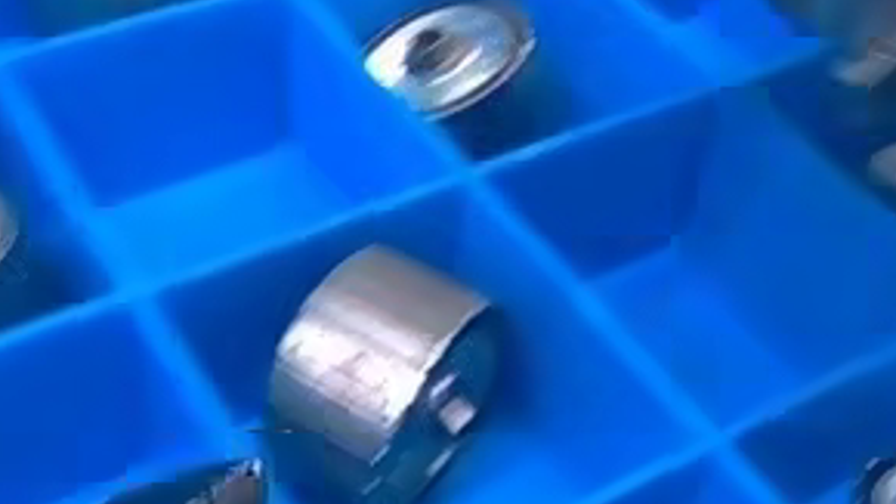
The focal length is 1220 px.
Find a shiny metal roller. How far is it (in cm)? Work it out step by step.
Location: (387, 366)
Edge pixels: (320, 486), (438, 276)
Size in pixels = sqrt((438 - 320)^2 + (486 - 276)^2) = 241 px
Actual size ≈ 3.4 cm
Depth = focal length * actual size / size in pixels = 1220 * 3.4 / 241 = 17.2 cm
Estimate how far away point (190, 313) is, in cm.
16.9
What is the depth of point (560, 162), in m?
0.19
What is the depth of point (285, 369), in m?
0.17
